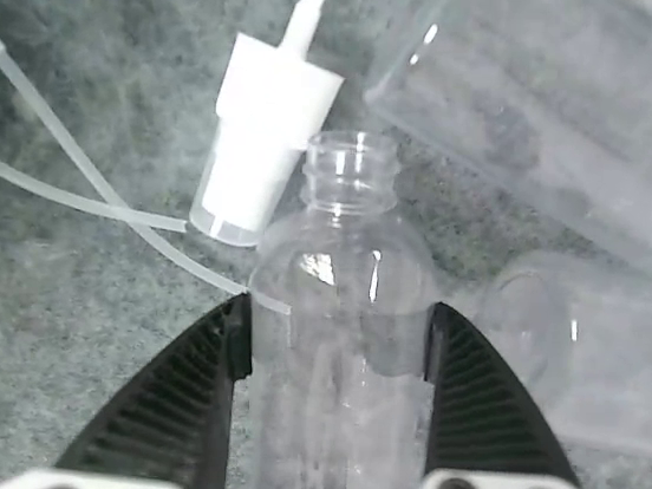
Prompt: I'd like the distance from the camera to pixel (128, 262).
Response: Pixel (128, 262) sits about 139 millimeters away.

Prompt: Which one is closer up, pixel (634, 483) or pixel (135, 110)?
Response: Pixel (135, 110) is nearer.

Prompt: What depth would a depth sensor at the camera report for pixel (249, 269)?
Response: Looks like 141 millimeters.

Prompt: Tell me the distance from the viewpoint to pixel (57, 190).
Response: Depth: 131 millimeters.

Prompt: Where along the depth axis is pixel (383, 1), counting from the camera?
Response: It's about 114 millimeters away.

